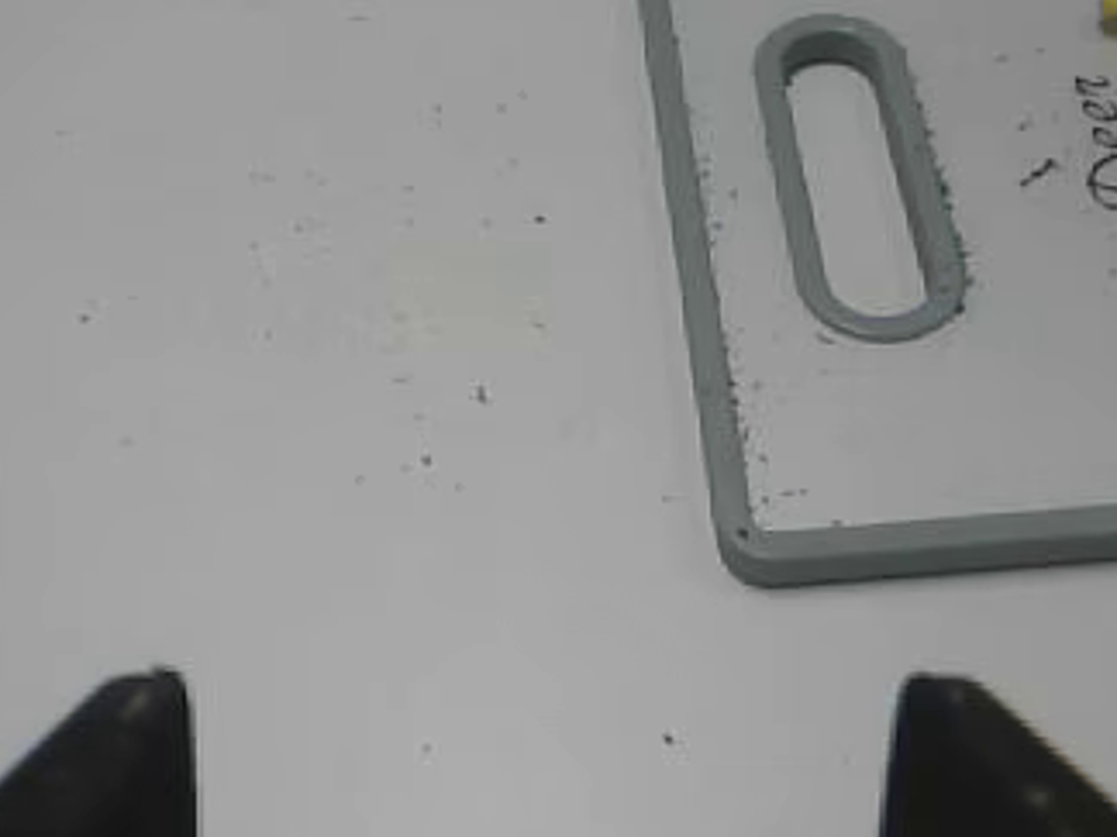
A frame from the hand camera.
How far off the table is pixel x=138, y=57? 0.0 centimeters
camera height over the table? 33.1 centimeters
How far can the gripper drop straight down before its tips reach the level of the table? 21.6 centimeters
